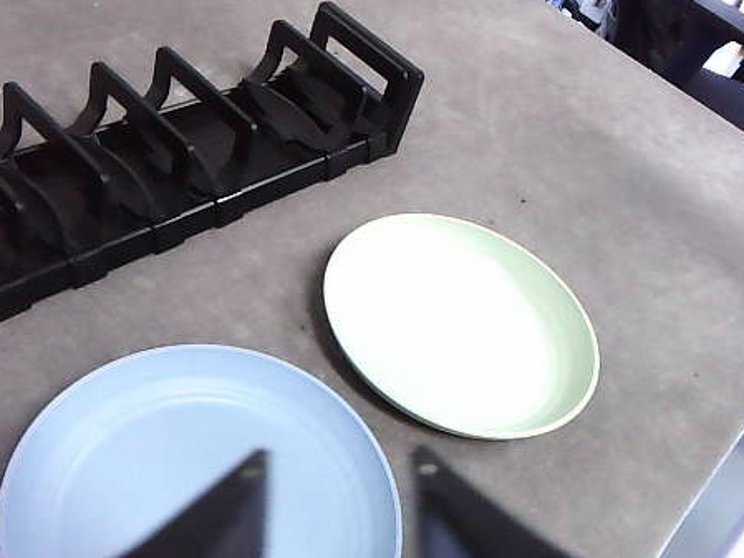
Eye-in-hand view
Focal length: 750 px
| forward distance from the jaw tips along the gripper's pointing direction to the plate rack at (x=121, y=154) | 420 mm. |
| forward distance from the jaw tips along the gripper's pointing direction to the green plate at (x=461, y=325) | 392 mm. |
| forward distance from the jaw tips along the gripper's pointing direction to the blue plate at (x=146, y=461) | 242 mm. |
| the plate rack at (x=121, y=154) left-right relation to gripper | Left. |
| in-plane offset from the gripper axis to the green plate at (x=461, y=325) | Right: 87 mm; down: 121 mm. |
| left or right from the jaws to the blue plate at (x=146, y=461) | Left. |
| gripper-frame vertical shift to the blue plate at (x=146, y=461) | Down: 143 mm. |
